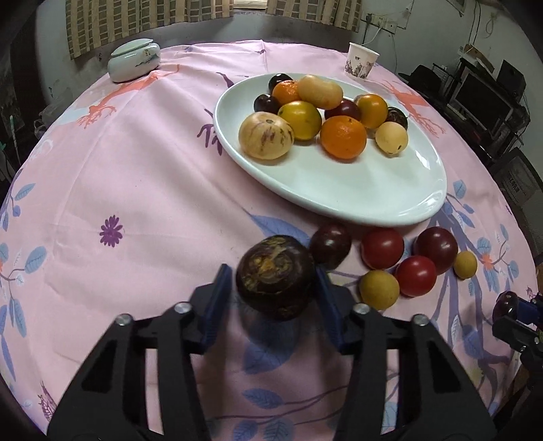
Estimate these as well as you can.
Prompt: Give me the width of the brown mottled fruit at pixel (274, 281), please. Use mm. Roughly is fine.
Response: That'd be about 45 mm.

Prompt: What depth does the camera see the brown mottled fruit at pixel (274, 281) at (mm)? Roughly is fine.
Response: About 101 mm.

